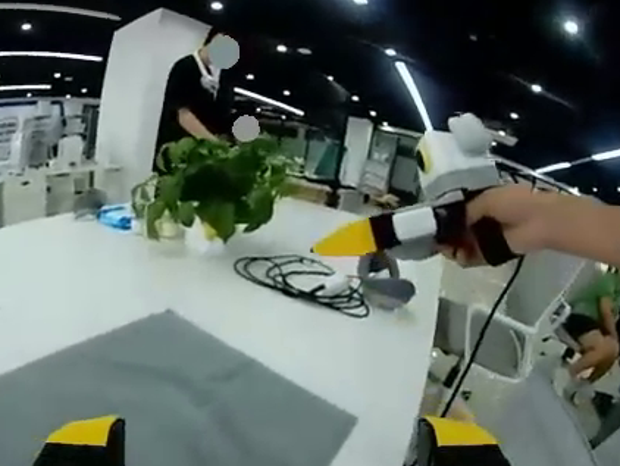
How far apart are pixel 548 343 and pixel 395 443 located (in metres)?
2.769

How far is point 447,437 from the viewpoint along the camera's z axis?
0.086 meters

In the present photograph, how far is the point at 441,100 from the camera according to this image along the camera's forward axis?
4.641 meters

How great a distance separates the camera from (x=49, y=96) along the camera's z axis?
3.932 metres

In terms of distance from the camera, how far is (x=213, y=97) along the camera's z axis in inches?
65.14

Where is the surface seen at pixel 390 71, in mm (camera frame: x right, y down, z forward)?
(1234, -2482, 4184)

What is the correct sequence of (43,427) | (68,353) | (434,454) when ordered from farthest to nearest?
(68,353) → (43,427) → (434,454)

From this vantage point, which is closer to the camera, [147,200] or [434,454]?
[434,454]

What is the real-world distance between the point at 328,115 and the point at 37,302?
1.978 meters

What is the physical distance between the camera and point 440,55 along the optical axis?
340.1cm

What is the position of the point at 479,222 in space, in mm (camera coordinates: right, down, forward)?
(156, -15, 258)

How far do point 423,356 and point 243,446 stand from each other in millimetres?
354

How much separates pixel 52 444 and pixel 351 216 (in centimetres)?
166.1

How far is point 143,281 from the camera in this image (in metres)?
0.533

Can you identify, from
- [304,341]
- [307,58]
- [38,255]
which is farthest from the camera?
[307,58]

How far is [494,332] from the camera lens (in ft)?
3.979

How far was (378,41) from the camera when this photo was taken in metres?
3.501

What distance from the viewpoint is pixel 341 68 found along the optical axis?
14.419 feet

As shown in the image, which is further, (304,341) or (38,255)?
(38,255)

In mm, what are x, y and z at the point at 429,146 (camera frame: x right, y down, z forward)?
(111, -83, 267)

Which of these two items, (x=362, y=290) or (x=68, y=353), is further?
(x=362, y=290)

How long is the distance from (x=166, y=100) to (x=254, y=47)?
3.285 meters

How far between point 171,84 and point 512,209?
1.745 m
